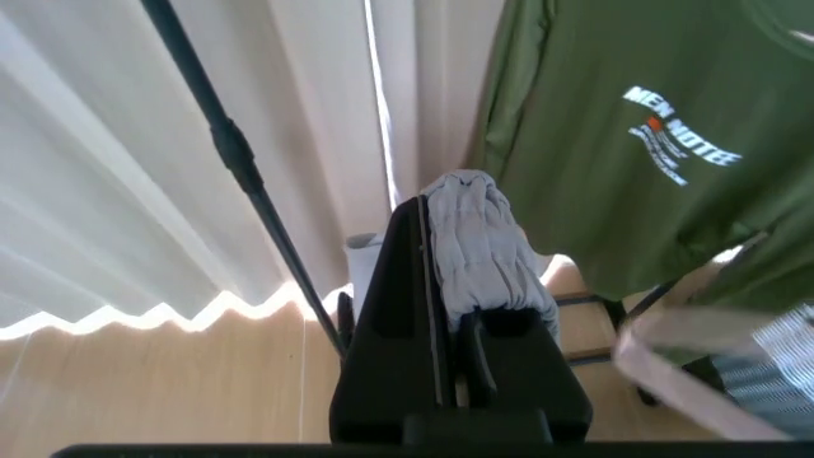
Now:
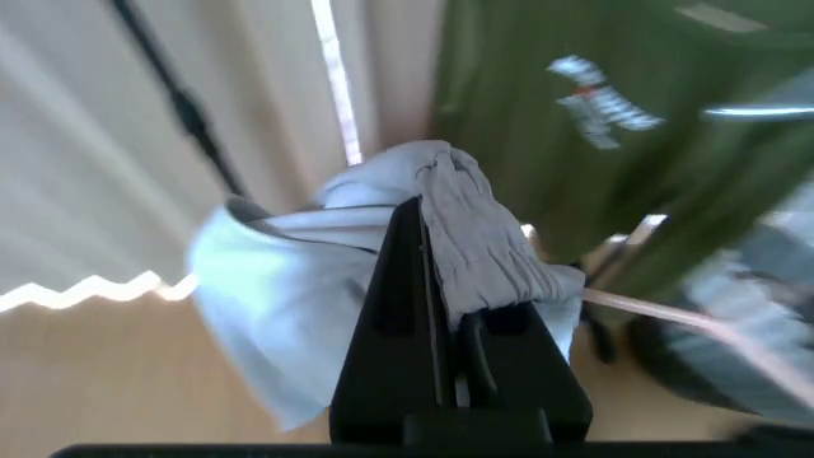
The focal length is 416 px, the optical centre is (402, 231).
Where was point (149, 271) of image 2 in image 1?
[163, 302]
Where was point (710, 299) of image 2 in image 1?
[777, 343]
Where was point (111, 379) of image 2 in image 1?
[123, 415]
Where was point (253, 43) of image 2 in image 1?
[293, 70]
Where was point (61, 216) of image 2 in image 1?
[82, 246]
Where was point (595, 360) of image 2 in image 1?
[638, 402]
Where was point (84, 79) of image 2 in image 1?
[115, 107]
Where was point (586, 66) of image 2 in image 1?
[658, 96]
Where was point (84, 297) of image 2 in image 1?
[99, 326]
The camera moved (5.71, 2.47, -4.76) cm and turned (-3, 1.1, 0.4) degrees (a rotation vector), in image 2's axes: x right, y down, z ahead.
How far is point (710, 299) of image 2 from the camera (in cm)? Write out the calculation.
In image 1: (777, 343)
Lens distortion: small
Corrected for the turn = (777, 343) rotated by (3, -1.1, -0.4) degrees = (759, 316)
Disparity in x = 759 - 710 = 49 px
Pixels from centre = 759 - 402 = 357 px
Depth = (focal length * move right - pixels from centre * move ahead) / disparity = (416 * 5.71 - 357 * (-4.76)) / 49 = (2375.36 - (-1699.32)) / 49 = 4074.68 / 49 = 83.2 cm
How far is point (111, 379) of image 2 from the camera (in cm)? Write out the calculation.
In image 1: (123, 415)
Lens distortion: small
Corrected for the turn = (123, 415) rotated by (3, -1.1, -0.4) degrees = (119, 394)
Disparity in y = 394 - 379 = 15 px
Pixels from centre = 394 - 231 = 163 px
Depth = (focal length * move down - pixels from centre * move ahead) / disparity = (416 * 2.47 - 163 * (-4.76)) / 15 = (1027.52 - (-775.88)) / 15 = 1803.4 / 15 = 120.2 cm
